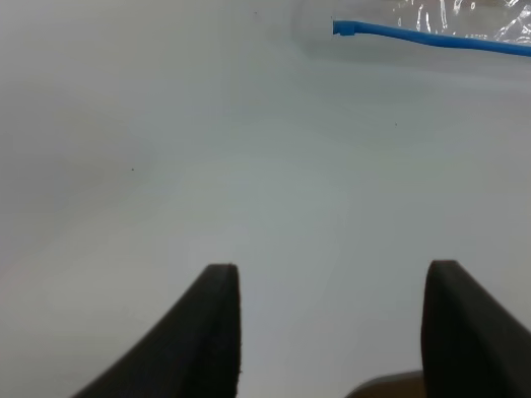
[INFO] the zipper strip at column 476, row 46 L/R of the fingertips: Right.
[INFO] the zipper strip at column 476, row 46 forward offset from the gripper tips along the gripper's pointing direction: 40.4 cm.
